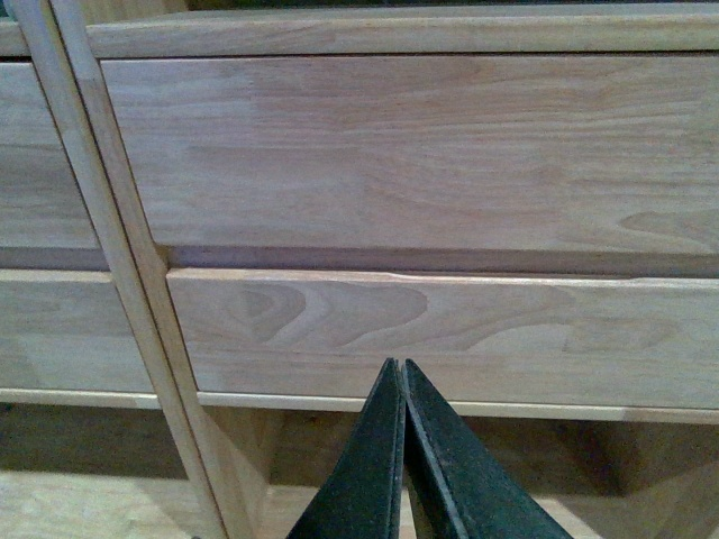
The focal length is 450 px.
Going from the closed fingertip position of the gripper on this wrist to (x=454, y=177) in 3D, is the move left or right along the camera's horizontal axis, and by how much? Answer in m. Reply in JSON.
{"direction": "right", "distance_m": 0.058}

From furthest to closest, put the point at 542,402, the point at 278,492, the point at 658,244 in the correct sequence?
the point at 278,492 > the point at 542,402 > the point at 658,244

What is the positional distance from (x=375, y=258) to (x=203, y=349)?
188 millimetres

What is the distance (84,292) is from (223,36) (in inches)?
9.93

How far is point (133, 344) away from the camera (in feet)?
1.363

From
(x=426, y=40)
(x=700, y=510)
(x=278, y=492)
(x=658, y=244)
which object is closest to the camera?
(x=426, y=40)

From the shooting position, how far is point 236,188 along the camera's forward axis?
12.69 inches

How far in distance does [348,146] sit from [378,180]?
0.031 meters

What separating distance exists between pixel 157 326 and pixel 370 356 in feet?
0.634

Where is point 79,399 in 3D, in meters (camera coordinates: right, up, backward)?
(-0.293, -0.130, -0.463)

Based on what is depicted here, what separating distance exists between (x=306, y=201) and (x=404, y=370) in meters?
0.248

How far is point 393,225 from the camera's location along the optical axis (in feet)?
1.093

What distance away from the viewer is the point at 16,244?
364 millimetres

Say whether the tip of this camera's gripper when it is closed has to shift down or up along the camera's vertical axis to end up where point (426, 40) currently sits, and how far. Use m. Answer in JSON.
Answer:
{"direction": "up", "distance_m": 0.160}

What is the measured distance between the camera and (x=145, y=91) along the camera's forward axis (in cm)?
28.7

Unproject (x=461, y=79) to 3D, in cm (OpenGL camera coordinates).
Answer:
(6.2, 12.0, -27.2)

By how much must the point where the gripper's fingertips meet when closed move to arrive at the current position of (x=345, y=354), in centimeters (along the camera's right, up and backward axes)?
(-2.1, -5.0, -30.9)

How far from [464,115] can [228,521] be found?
1.892 feet

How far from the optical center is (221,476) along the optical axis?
54.6 cm

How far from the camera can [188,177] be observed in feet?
1.049

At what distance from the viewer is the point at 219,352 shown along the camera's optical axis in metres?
0.417

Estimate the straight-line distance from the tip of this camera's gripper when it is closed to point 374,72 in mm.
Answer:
227

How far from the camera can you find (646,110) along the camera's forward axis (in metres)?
0.277

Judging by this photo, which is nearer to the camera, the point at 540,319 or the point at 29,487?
the point at 540,319

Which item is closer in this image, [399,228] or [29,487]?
[399,228]

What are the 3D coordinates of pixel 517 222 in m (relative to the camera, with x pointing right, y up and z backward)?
(0.115, 0.038, -0.327)
